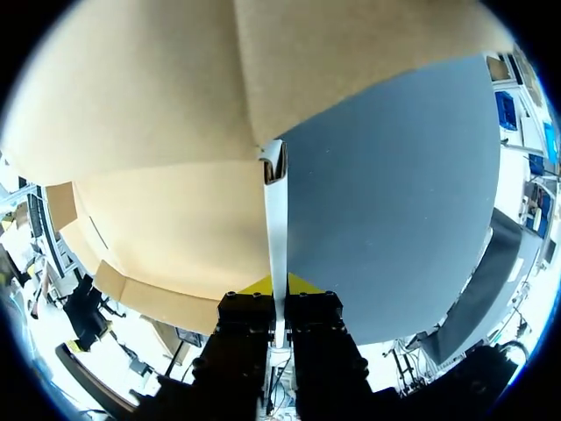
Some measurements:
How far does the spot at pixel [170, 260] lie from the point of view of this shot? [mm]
Its depth is about 122 millimeters.

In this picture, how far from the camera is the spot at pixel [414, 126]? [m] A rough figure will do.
0.16 meters from the camera.

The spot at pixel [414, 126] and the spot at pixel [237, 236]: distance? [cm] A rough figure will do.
Approximately 22 centimeters.

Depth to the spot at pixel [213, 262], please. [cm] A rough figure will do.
Estimated at 12 centimeters.

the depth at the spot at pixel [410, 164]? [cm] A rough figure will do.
Maybe 17 centimeters.

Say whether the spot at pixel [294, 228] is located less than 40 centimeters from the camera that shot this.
yes

